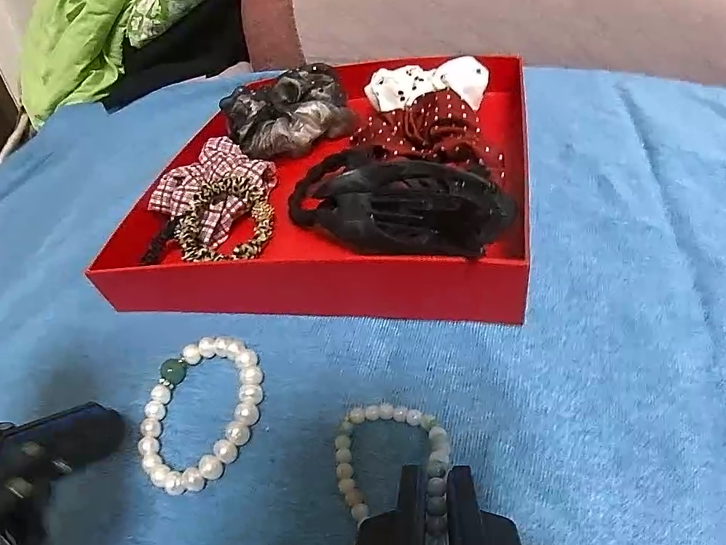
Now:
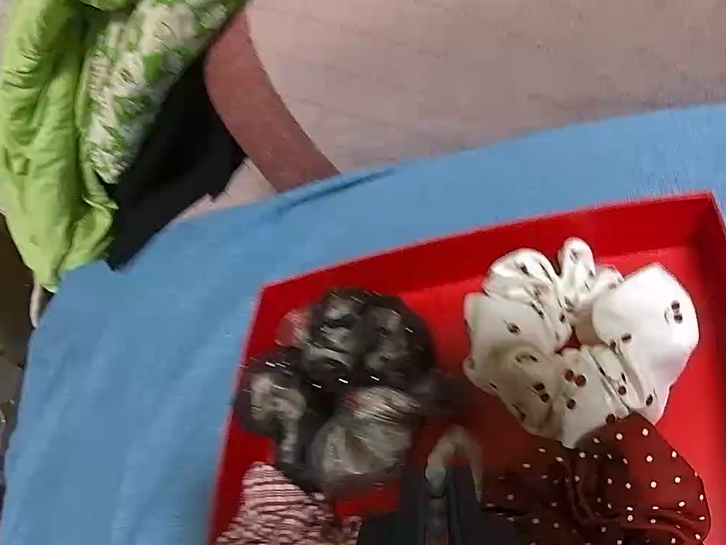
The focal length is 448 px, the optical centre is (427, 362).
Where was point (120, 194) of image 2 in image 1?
[134, 60]
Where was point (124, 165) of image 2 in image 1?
[153, 33]
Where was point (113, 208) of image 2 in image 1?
[121, 71]
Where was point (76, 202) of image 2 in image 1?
[98, 55]
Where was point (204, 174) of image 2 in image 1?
[201, 64]
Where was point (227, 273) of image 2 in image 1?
[208, 106]
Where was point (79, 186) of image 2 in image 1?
[106, 43]
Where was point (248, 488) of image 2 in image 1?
[207, 142]
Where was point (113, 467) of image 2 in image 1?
[62, 210]
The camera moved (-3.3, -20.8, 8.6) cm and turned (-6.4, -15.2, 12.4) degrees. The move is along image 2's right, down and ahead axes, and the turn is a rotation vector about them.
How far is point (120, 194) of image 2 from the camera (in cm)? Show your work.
In image 1: (134, 60)
Lens distortion: too large to triangulate
Depth ≈ 41.2 cm
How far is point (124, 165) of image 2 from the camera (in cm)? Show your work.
In image 1: (153, 33)
Lens distortion: too large to triangulate
Depth ≈ 36.8 cm
